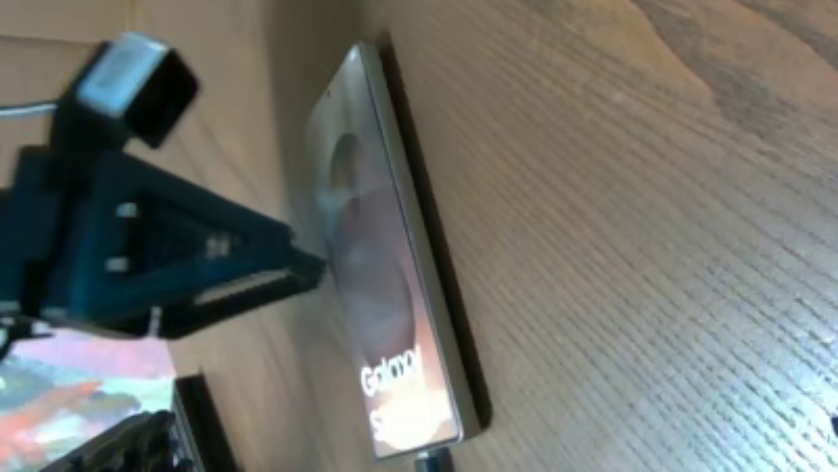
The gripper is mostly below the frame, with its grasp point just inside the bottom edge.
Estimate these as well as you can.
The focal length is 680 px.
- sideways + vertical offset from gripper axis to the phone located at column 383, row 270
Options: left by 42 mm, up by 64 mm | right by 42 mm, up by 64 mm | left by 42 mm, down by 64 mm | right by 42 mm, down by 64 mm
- left by 42 mm, down by 64 mm
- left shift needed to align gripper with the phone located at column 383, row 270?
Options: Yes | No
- Yes
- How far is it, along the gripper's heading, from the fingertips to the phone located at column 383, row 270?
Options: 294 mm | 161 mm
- 161 mm
